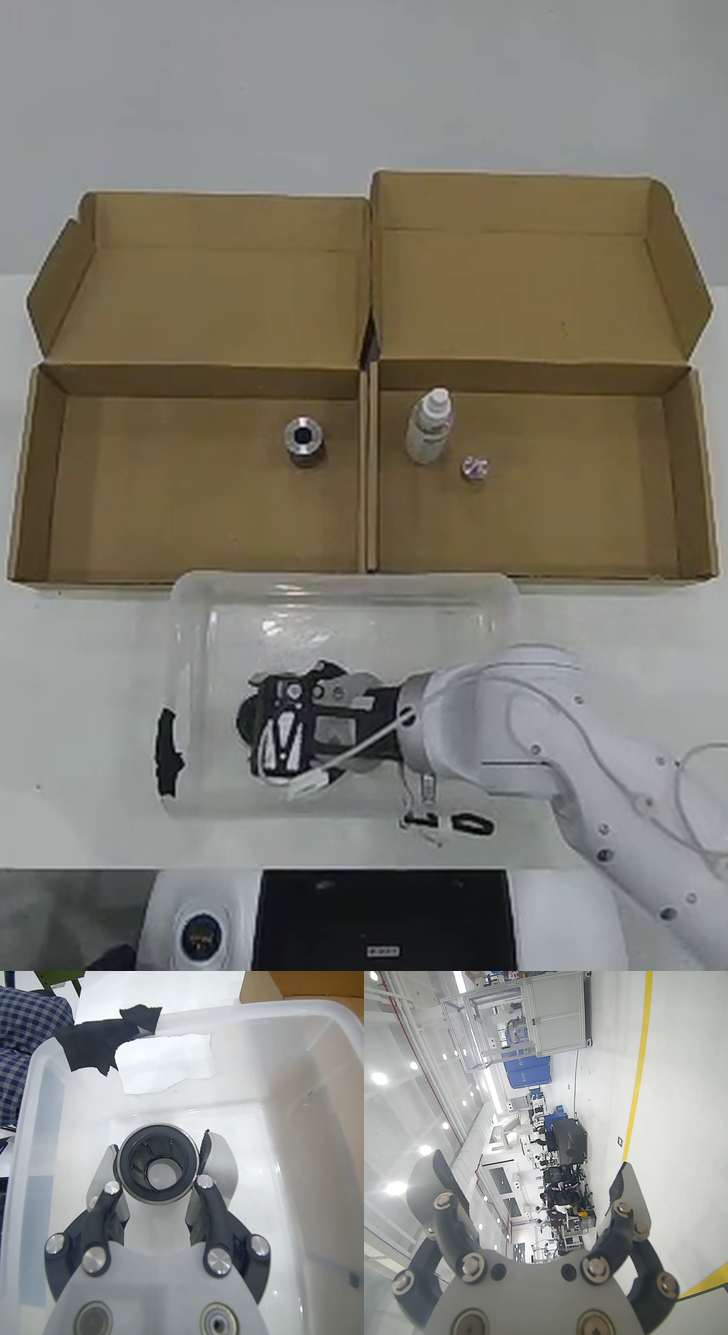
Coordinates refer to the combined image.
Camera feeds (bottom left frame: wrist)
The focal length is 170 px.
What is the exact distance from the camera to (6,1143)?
42.6 centimetres

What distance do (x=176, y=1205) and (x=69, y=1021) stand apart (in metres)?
0.532

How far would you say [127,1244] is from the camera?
15.4 centimetres

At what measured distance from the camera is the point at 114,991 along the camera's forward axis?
0.774 feet

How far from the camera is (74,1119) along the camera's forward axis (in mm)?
133

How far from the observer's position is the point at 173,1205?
161 mm

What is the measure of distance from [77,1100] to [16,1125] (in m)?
0.376

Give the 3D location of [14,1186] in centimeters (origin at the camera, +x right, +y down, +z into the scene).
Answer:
(-8.1, 1.7, 6.9)

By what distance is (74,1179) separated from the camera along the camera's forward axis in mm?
131

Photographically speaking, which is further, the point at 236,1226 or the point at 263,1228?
the point at 263,1228

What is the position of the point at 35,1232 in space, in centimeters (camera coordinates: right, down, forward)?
(-7.6, 4.2, 7.6)

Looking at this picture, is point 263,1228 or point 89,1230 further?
point 263,1228

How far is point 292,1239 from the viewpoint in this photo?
0.152 meters

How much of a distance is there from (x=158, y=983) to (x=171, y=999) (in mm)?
49

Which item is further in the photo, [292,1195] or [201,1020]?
[292,1195]

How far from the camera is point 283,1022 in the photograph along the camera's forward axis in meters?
0.096

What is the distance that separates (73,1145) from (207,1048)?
0.425ft
